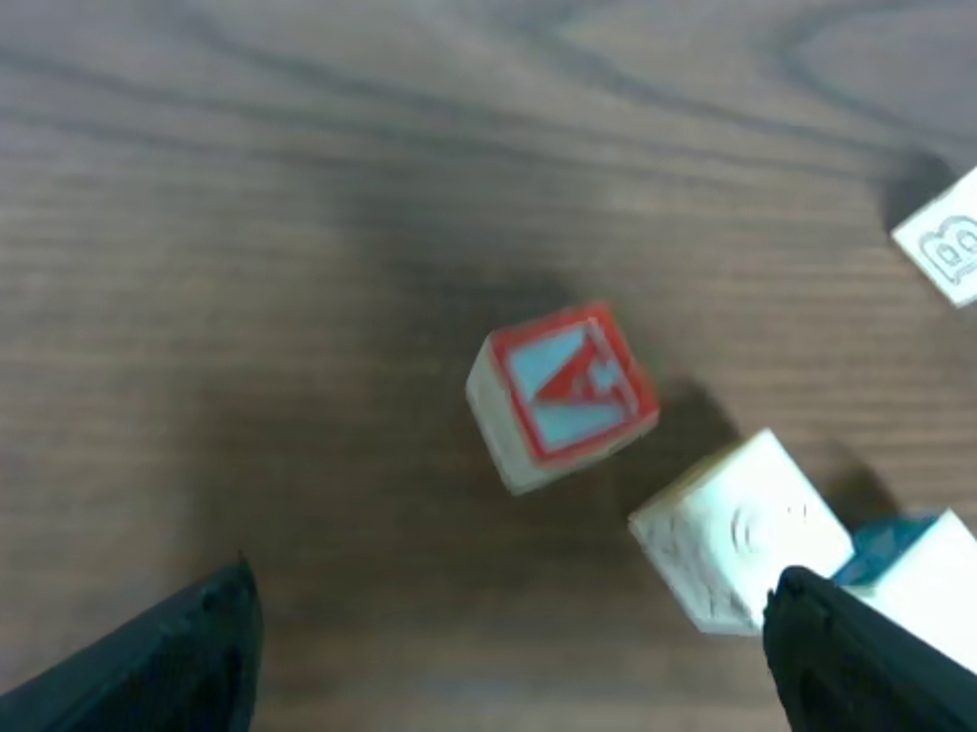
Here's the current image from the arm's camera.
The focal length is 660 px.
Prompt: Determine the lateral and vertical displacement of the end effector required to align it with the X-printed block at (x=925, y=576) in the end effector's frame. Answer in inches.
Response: right by 3.5, down by 1.2

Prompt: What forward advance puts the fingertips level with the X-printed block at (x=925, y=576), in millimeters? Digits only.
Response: 36

